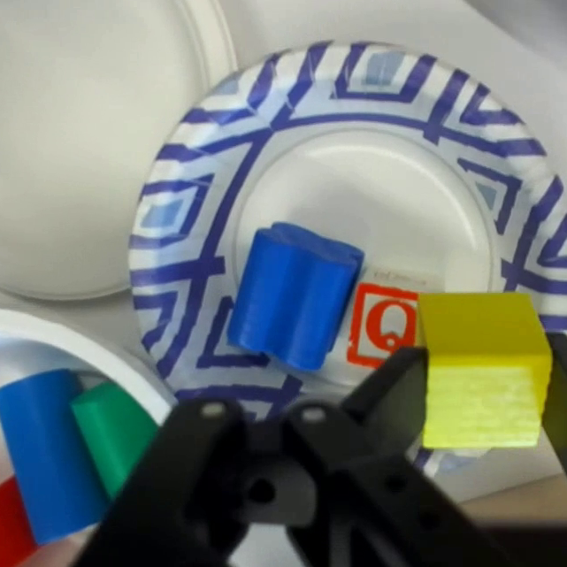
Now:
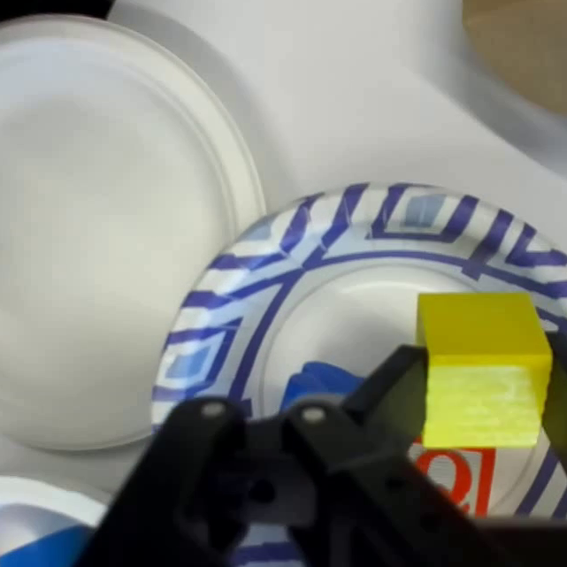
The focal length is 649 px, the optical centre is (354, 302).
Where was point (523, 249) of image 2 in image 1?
[475, 107]
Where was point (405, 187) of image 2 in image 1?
[367, 45]
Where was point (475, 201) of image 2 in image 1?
[433, 60]
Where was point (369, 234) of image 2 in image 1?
[333, 94]
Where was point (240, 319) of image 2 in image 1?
[211, 176]
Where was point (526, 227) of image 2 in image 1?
[480, 87]
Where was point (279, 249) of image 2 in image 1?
[246, 104]
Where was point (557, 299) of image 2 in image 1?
[506, 157]
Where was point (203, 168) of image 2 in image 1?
[178, 29]
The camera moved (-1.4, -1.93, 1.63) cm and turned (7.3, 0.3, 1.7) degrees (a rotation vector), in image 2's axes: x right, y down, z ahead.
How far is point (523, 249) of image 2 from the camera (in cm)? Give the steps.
In image 1: (475, 107)
Lens distortion: small
Without the rotation = (475, 107) rotated by (-7.3, -0.3, -1.7) degrees = (464, 191)
Disparity in x = 464 - 523 = -59 px
Pixels from centre = 464 - 354 = 110 px
Depth = (focal length * move right - pixels from centre * move ahead) / disparity = (649 * (-1.4) - 110 * 1.63) / (-59) = (-908.6 - 179.3) / (-59) = -1087.9 / (-59) = 18.4 cm
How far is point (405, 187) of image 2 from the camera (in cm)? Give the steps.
In image 1: (367, 45)
Lens distortion: small
Without the rotation = (367, 45) rotated by (-7.3, -0.3, -1.7) degrees = (357, 136)
Disparity in y = 136 - 187 = -51 px
Pixels from centre = 136 - 302 = -166 px
Depth = (focal length * move down - pixels from centre * move ahead) / disparity = (649 * (-1.93) - (-166) * 1.63) / (-51) = (-1252.57 - (-270.58)) / (-51) = -981.99 / (-51) = 19.3 cm
